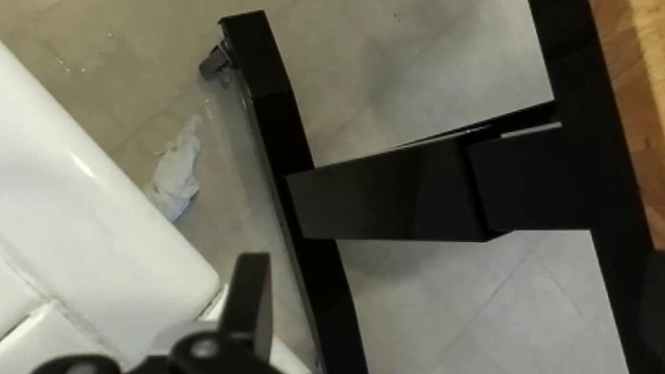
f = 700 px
Find the depth of the spot at pixel (109, 348). Answer in inches. Say it as you would aloud. Nine inches
Find the depth of the spot at pixel (177, 328). Answer in inches. Say it as you would aloud. Nine inches
Find the depth of the spot at pixel (52, 172). Answer in inches. Say it as you would aloud. Eight inches
Find the depth of the spot at pixel (451, 54). Answer in inches. Say it as you would aloud. Fifty-six inches
